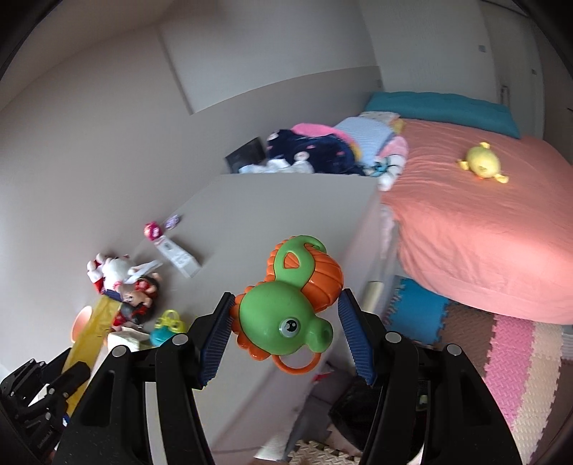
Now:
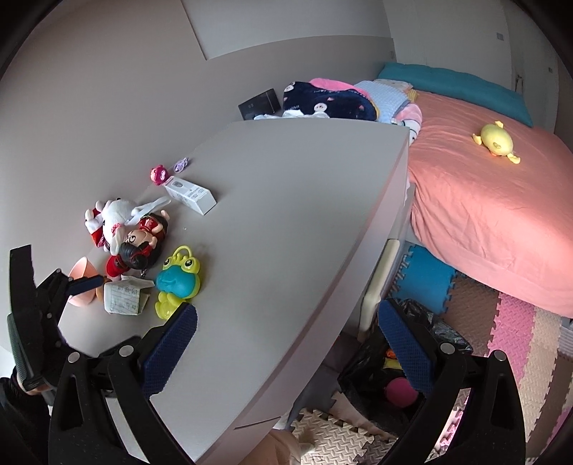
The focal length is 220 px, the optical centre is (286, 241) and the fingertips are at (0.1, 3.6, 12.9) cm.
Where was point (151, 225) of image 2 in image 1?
[145, 286]
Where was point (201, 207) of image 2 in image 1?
[187, 271]
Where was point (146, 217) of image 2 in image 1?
[141, 279]
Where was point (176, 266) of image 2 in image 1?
[166, 327]
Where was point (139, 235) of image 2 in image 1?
[136, 296]
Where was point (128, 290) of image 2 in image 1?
[129, 341]
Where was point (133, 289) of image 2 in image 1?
[133, 341]
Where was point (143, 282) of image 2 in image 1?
[141, 334]
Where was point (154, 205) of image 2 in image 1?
[147, 267]
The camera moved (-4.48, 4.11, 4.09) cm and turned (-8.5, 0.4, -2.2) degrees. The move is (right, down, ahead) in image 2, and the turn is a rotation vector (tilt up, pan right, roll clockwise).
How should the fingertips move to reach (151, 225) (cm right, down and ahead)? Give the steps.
Match in image 1: (145, 286)
Lens distortion: too large to triangulate
Estimated depth ≈ 25.3 cm
Right of the camera ≈ -18.0 cm
Down from the camera ≈ -2.2 cm
From the fingertips = (right, down, depth) - fingertips = (-18.0, -2.2, 25.3) - (0.1, 3.6, 12.9) = (-18.1, -5.8, 12.4) cm
Is that point where the fingertips would close? no
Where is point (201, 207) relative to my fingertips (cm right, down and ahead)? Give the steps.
Match in image 1: (187, 271)
Lens distortion: too large to triangulate
Estimated depth ≈ 28.1 cm
Right of the camera ≈ -11.6 cm
Down from the camera ≈ -4.7 cm
From the fingertips = (right, down, depth) - fingertips = (-11.6, -4.7, 28.1) - (0.1, 3.6, 12.9) = (-11.7, -8.3, 15.2) cm
Is that point where the fingertips would close? no
